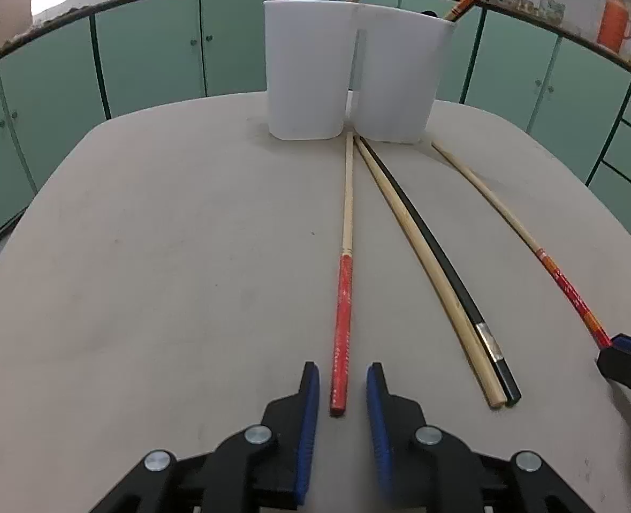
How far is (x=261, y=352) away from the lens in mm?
132

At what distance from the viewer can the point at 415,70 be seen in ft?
0.749

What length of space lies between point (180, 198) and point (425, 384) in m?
0.189

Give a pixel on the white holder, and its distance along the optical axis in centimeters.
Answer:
[311,71], 22.8 centimeters

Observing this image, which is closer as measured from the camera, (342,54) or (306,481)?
(306,481)

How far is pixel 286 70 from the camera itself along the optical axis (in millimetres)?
227

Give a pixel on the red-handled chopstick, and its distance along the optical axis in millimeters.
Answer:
[343, 312], 143 millimeters

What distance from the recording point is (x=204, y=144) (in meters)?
0.270

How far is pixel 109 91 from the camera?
1.090 m

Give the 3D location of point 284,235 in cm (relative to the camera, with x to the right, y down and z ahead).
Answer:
(-1.7, -1.2, 18.4)

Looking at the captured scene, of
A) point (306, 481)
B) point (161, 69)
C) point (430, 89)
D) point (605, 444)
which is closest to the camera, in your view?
point (306, 481)

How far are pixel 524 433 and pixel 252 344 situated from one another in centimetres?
12.3

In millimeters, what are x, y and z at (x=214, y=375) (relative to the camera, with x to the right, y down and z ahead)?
(-42, 47, 123)

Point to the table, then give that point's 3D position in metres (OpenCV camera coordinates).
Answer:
(153, 292), at (-0.083, 0.016, 0.154)

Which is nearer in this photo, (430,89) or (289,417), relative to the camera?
(289,417)

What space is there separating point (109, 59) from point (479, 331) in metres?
1.562

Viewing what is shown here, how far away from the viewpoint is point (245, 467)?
6.2 centimetres

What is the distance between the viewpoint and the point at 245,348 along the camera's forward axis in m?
0.133

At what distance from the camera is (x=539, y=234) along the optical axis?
7.80 inches

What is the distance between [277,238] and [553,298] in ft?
0.539
